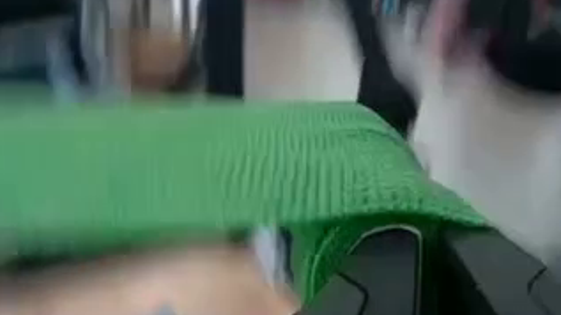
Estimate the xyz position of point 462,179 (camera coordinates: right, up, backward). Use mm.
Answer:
(843, -104, -2572)

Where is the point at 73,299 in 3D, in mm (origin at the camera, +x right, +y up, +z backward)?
(-198, -137, -596)

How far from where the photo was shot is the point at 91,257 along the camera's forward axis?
0.668 metres

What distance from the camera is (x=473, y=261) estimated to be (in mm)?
75

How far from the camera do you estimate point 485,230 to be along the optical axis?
0.085 metres

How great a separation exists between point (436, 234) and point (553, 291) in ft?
0.079

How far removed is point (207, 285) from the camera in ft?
2.018

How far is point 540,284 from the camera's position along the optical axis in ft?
0.219

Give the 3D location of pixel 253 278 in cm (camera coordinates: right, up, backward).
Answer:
(-2.6, -12.8, -62.8)

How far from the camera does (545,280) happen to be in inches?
2.68

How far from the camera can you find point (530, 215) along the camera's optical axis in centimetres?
225.1

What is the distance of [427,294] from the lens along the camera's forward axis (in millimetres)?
90

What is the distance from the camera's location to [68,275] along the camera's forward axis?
2.085 ft

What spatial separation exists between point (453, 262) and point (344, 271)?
0.016 meters
